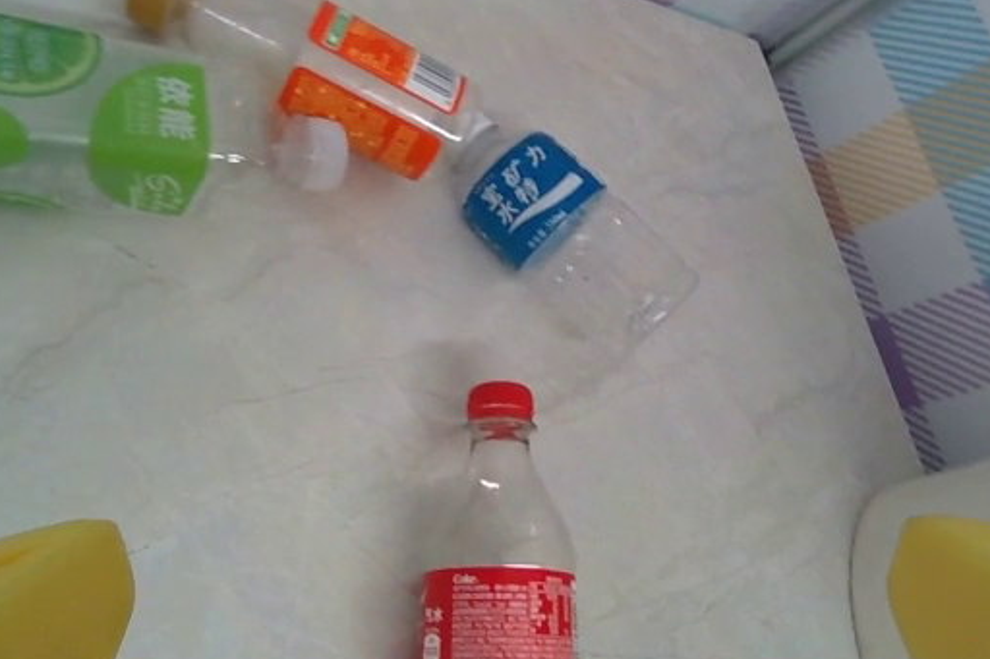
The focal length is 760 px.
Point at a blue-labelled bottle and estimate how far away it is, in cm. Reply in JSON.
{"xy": [563, 223], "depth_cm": 38.4}
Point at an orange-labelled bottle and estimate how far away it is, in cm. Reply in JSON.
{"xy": [325, 55], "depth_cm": 33.2}
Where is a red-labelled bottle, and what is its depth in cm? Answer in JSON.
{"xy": [499, 590], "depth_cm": 27.8}
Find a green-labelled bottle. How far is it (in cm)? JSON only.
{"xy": [89, 128], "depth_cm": 25.6}
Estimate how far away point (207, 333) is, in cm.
31.0
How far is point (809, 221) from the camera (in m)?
0.66
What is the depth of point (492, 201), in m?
0.39
